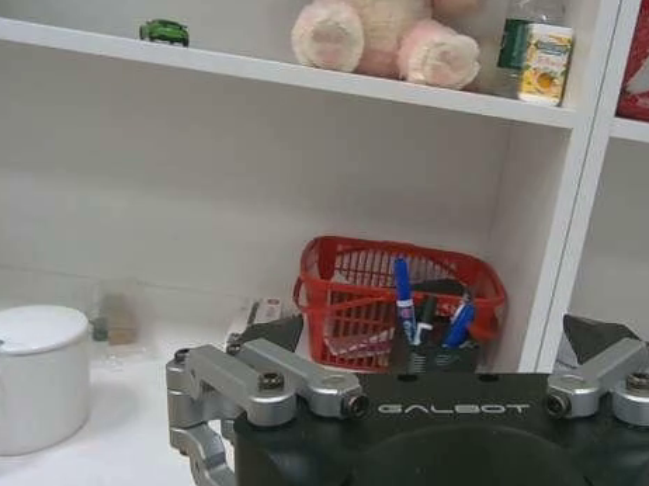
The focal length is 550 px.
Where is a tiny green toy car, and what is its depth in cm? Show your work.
Location: (163, 30)
Edges: (139, 28), (188, 35)
Span in the image = sqrt((188 - 139)**2 + (35 - 28)**2) = 49 px
Physical span ~ 5.4 cm
Distance = focal length * physical span / span in the image = 550 * 5.4 / 49 = 60.6 cm
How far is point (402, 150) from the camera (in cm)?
77.7
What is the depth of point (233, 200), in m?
0.780
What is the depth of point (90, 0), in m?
0.710
